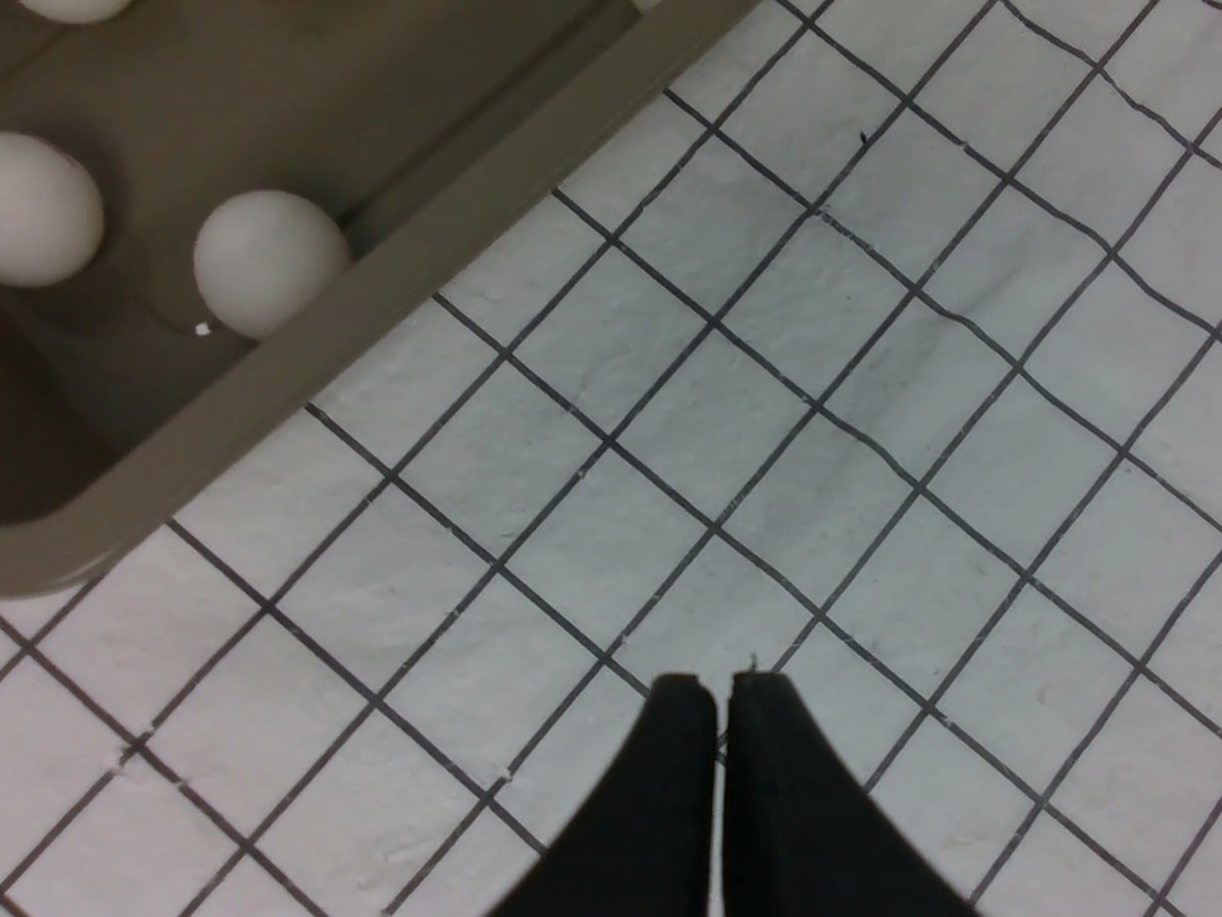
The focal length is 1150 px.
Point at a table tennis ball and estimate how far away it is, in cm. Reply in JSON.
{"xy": [271, 250], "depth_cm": 29.6}
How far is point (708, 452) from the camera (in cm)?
33.0
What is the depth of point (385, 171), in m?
0.340
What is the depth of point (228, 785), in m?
0.300
